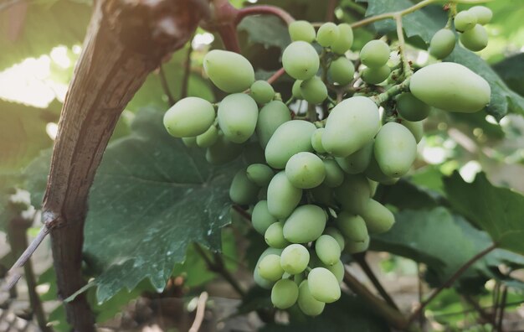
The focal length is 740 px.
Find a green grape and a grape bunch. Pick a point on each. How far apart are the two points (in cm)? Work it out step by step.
Green grape: pixel (450, 87), depth ~ 25.5 cm
Grape bunch: pixel (317, 149), depth ~ 26.9 cm
Offset in the image plane ~ 4.9 cm
Depth offset = 26.9 - 25.5 = 1.4 cm
Distance = sqrt(offset in the image plane**2 + depth offset**2) = sqrt(4.9**2 + 1.4**2) = 5.1 cm
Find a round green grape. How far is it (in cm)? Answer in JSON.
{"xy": [189, 117], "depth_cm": 28.0}
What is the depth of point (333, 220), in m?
0.296
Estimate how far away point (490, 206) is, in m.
0.394
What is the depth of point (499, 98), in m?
0.317
